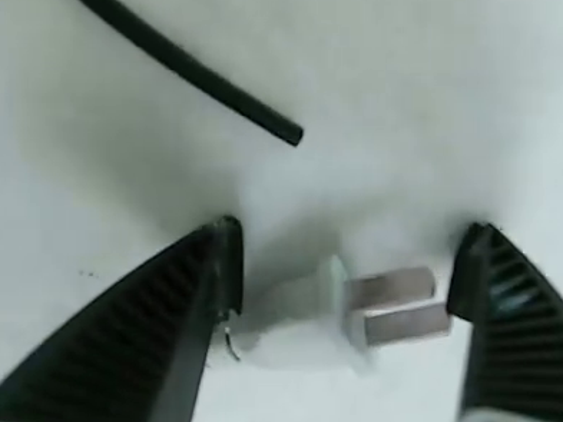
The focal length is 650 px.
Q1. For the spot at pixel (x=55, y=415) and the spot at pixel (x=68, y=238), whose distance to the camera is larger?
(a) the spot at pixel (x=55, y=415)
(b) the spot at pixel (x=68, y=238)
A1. (b)

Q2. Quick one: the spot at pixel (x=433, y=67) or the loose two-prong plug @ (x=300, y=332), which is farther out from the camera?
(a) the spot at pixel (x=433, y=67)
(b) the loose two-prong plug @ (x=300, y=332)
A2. (b)

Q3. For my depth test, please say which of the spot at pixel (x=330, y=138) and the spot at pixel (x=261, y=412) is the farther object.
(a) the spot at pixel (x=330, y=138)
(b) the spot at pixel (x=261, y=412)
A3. (b)

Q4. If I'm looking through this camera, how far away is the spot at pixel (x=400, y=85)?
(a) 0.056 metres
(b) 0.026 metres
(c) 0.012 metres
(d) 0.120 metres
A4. (d)

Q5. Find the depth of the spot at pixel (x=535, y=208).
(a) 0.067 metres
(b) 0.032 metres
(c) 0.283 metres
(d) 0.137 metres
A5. (d)

